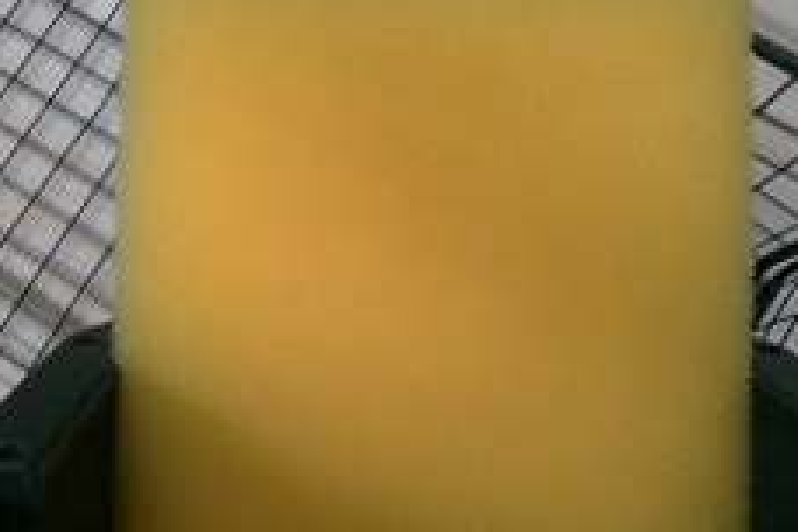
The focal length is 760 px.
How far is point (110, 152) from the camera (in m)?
0.210
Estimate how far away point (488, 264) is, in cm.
7.4
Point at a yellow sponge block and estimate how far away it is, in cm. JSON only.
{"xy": [435, 229], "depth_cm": 7.4}
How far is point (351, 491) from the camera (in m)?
0.075
